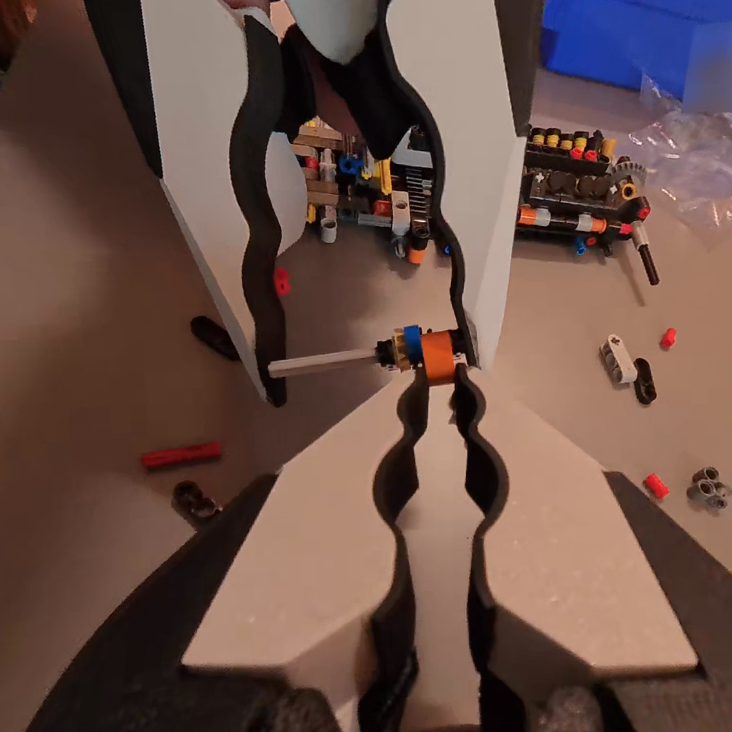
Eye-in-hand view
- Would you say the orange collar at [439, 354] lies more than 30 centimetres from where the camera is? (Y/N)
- N.
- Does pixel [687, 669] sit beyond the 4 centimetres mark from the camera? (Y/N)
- Y.
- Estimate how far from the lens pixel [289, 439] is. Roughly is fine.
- 19 centimetres.
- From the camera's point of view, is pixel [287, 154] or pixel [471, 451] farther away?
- Pixel [287, 154].
